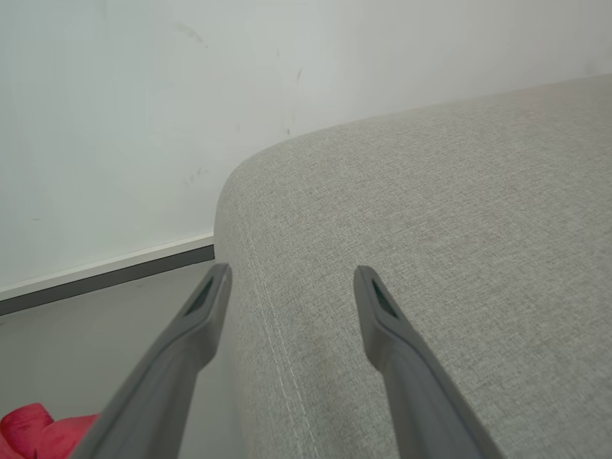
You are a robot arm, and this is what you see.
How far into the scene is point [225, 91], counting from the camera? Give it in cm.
Somewhere near 52.4 centimetres.
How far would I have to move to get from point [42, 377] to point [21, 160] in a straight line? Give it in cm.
The distance is about 37.0 centimetres.
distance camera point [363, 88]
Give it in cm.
Maybe 59.6 centimetres.
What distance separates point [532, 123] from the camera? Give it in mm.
About 275 millimetres.
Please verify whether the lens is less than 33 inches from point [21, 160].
yes
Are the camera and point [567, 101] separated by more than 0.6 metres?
no
